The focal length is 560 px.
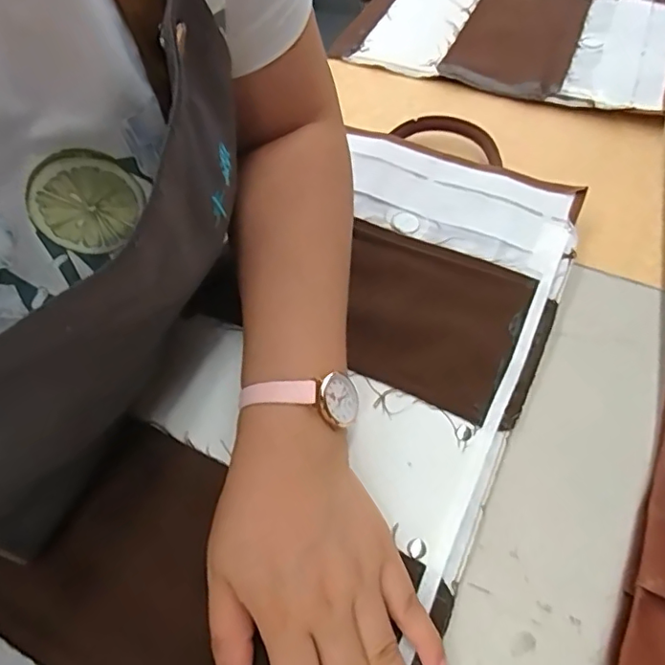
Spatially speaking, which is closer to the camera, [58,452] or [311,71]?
[58,452]

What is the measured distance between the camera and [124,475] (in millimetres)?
313

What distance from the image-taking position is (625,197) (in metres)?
0.46

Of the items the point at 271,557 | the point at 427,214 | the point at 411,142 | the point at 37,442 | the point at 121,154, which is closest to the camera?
the point at 121,154

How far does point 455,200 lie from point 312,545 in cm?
28.8

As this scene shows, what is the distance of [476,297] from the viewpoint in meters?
0.39

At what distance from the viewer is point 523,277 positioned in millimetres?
393

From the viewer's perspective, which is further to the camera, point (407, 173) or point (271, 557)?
point (407, 173)

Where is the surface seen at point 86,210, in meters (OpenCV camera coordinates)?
(-0.095, -0.047, 0.215)

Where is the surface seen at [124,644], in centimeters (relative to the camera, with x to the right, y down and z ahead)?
(-10.0, 15.0, 27.0)

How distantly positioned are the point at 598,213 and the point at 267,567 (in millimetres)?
367

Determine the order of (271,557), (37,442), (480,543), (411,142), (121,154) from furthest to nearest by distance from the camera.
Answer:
(411,142), (480,543), (271,557), (37,442), (121,154)

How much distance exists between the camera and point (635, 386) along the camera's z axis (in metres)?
0.35

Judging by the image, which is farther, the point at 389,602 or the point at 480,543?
the point at 480,543

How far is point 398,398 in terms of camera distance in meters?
0.34

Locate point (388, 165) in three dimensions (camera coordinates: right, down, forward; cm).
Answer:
(4.7, -13.8, 45.4)

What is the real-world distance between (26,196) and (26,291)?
0.114ft

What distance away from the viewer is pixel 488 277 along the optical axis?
1.306ft

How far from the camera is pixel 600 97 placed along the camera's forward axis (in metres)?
0.52

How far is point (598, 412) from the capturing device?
0.34 metres

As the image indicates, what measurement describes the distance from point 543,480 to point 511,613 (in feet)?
0.24

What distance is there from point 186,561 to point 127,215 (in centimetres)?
18.3

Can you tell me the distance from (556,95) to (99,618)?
0.55 metres
